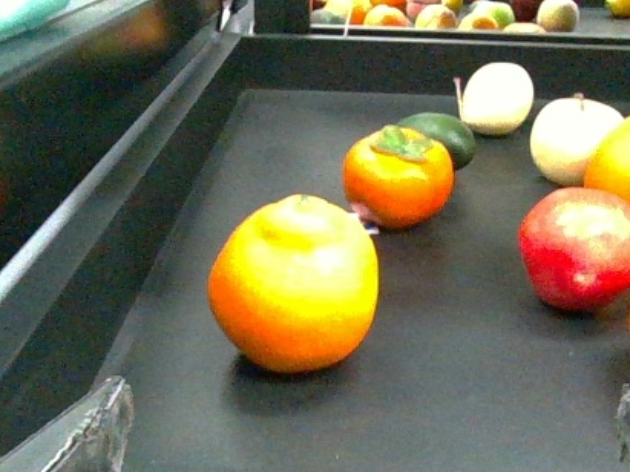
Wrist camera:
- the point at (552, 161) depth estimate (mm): 558
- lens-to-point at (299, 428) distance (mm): 303
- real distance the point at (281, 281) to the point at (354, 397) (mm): 76
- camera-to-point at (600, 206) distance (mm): 384
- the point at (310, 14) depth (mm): 870
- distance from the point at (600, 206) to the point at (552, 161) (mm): 185
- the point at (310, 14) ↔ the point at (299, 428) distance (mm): 696
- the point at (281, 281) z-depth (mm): 305
